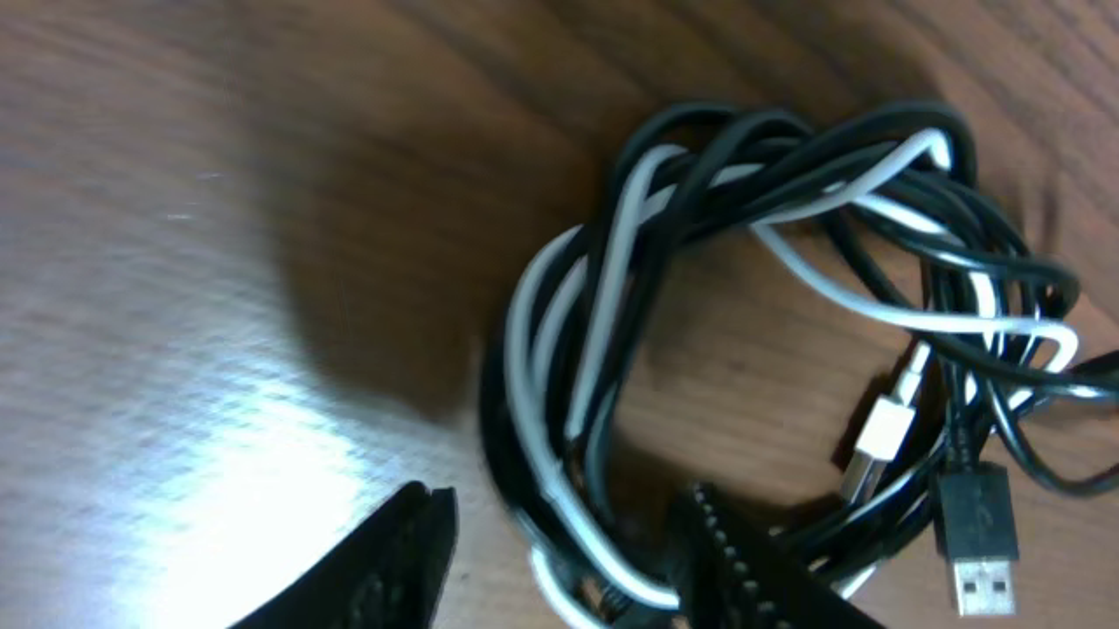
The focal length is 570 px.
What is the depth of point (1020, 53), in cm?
12.0
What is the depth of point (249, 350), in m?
0.098
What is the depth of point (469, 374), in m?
0.110
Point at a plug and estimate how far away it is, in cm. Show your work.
Position in the image: (976, 535)
Edges: (940, 548), (1016, 537)
Span in the image = sqrt((1016 - 940)^2 + (548 - 537)^2) = 77 px
True span: about 1.7 cm
Distance = focal length * true span / span in the image = 570 * 1.7 / 77 = 12.6 cm
